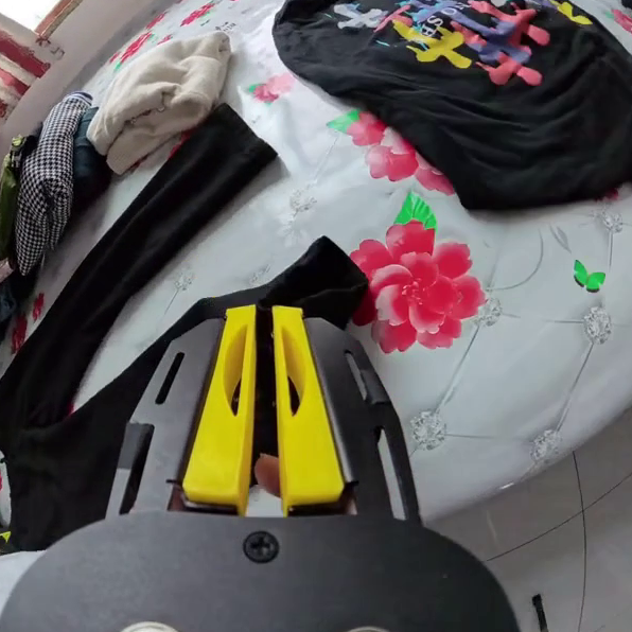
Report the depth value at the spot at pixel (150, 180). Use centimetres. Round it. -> The depth is 47 cm.
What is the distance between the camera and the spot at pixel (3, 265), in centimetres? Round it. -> 53 cm from the camera.
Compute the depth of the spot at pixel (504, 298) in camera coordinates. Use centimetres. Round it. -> The spot at pixel (504, 298) sits about 27 cm away.
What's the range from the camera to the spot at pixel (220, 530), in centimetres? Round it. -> 5 cm or so.
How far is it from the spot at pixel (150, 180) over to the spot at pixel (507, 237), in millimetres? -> It comes to 577 mm.
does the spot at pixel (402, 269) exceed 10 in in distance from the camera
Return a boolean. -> true
